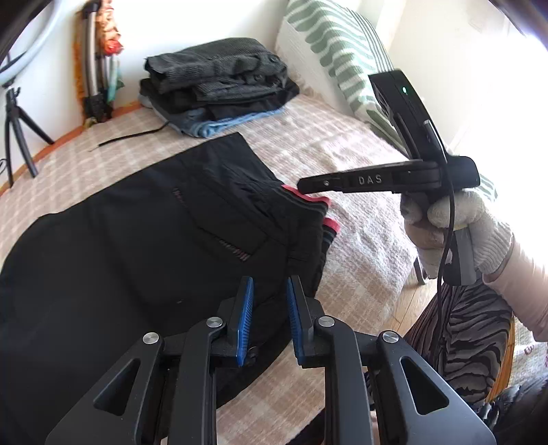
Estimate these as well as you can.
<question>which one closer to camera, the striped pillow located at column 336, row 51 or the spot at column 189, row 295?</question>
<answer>The spot at column 189, row 295</answer>
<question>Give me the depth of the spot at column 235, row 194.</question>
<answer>208 mm</answer>
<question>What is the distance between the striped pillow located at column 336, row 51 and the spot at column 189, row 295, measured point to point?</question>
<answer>640 mm</answer>
